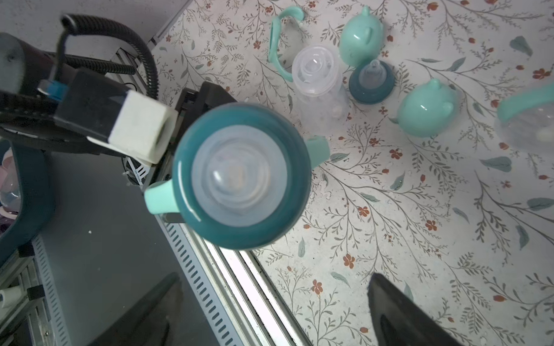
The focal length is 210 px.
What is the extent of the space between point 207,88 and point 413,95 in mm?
274

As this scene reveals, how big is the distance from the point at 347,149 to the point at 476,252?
20.8cm

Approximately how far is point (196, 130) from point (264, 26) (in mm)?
435

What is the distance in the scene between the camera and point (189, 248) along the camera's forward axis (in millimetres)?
400

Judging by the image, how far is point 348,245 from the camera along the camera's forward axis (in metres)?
0.317

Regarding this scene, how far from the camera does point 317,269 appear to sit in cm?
32.6

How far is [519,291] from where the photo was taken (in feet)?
0.834

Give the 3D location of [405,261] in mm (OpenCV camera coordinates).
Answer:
(182, 117, 293)

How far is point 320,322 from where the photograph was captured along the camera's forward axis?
315 millimetres

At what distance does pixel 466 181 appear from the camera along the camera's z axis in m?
0.284

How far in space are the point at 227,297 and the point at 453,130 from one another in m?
0.435

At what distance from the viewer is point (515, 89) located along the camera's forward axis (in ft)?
0.925

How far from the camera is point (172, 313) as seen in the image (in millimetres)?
92

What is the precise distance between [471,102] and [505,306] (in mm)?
250

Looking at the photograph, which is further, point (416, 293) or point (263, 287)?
point (263, 287)

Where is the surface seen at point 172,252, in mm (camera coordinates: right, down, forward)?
(-209, 148, 410)

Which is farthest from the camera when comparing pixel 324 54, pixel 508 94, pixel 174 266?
pixel 174 266

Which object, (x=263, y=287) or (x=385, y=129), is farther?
(x=263, y=287)

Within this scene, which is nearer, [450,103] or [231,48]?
[450,103]

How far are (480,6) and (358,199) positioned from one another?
1.075ft

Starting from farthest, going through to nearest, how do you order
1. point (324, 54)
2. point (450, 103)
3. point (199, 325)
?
point (199, 325)
point (450, 103)
point (324, 54)

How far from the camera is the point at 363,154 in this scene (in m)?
0.329

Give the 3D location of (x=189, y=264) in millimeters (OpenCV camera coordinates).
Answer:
(-168, 165, 395)
